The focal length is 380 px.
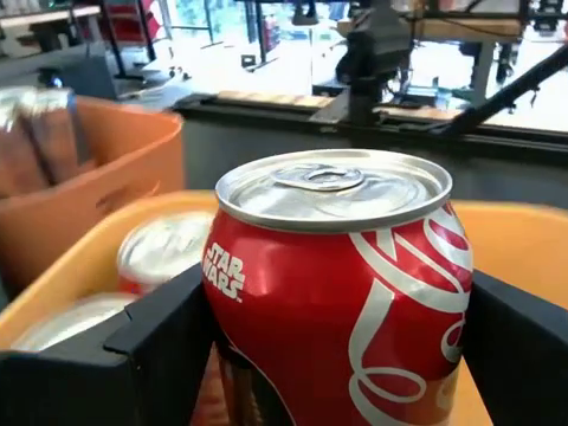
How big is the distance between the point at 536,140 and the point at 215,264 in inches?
23.99

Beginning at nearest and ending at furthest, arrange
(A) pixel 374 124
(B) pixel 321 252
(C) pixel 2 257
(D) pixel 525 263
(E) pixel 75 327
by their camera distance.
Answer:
(B) pixel 321 252 < (E) pixel 75 327 < (D) pixel 525 263 < (C) pixel 2 257 < (A) pixel 374 124

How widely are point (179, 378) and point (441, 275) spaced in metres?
0.06

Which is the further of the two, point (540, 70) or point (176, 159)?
point (540, 70)

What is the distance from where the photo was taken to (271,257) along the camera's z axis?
74 mm

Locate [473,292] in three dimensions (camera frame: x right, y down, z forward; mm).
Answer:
(44, 19, 87)

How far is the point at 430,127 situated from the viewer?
56.6 cm

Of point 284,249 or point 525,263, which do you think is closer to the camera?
point 284,249

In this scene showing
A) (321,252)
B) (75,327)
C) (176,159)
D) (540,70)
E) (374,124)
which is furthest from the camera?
(374,124)

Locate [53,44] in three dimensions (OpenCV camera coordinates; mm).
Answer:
(-1893, -1389, 3210)

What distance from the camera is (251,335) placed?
0.08m

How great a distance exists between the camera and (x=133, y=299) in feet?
0.57

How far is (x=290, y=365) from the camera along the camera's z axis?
0.246ft

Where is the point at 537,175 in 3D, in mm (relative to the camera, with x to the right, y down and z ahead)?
(338, -50, 494)

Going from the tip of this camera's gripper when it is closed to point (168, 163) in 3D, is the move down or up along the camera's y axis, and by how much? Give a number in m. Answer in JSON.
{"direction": "up", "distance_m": 0.063}

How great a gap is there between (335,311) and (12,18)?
367.7 cm

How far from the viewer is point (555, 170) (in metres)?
0.50

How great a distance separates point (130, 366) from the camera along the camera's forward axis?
0.06 metres

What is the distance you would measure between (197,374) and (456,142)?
558 mm

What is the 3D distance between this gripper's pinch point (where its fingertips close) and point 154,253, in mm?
120

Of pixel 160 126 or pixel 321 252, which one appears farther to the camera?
pixel 160 126

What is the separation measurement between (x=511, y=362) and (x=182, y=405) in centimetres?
6.9

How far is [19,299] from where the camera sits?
0.585 ft

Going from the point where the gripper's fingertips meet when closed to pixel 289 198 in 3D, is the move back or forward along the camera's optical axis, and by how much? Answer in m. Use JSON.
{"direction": "back", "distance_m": 0.026}

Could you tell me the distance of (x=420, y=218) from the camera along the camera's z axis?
0.08 meters

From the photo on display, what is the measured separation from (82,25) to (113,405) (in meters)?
4.14

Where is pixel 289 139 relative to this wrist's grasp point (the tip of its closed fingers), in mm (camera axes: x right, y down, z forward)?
(-5, -139, 510)
